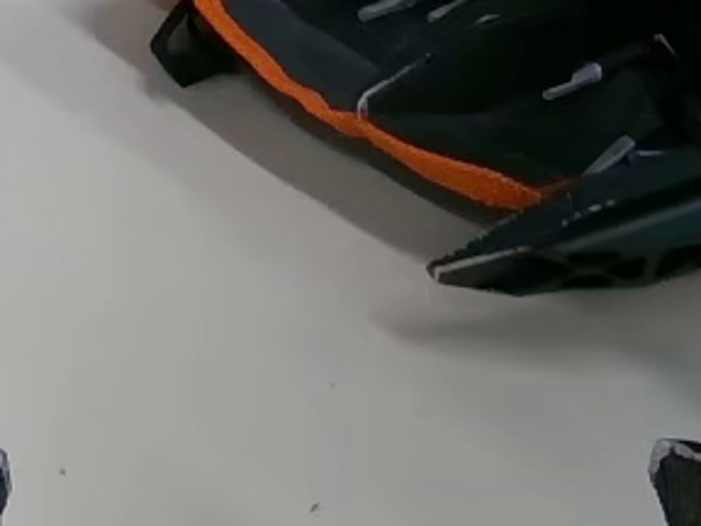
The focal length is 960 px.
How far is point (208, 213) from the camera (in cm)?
21.8
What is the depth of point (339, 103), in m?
0.223
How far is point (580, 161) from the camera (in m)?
0.194
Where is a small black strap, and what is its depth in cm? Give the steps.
Location: (188, 45)
Opposite edges: (166, 22), (210, 75)
Span in pixels = √((210 − 166)² + (75 − 22)²) = 69 px
Actual span ≈ 1.7 cm
Depth = focal length × actual span / span in pixels = 960 × 1.7 / 69 = 23.7 cm
